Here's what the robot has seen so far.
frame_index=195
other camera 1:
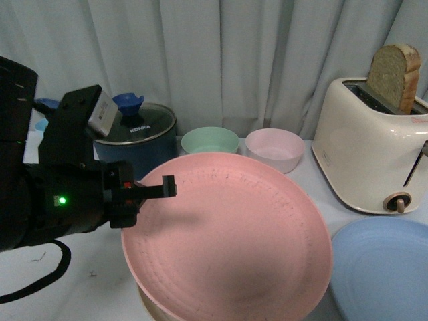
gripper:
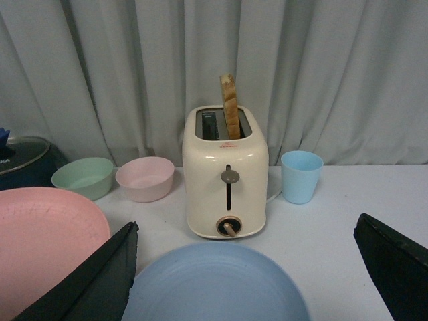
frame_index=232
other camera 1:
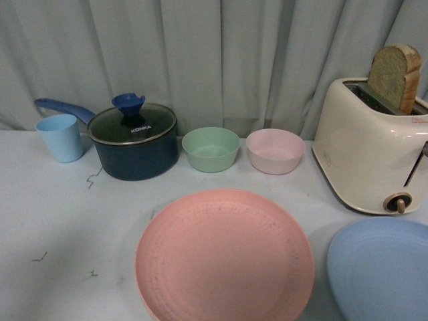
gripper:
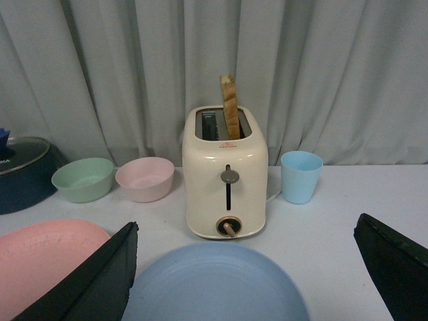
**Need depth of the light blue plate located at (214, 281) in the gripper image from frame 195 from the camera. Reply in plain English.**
It's roughly 36.2 cm from the lens.

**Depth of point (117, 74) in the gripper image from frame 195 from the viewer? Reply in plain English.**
Its depth is about 49.0 cm.

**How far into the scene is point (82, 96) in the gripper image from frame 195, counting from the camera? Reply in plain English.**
52.3 cm, roughly.

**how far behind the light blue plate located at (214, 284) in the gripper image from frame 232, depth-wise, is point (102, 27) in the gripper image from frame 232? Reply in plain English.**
Roughly 10.3 cm farther from the camera.

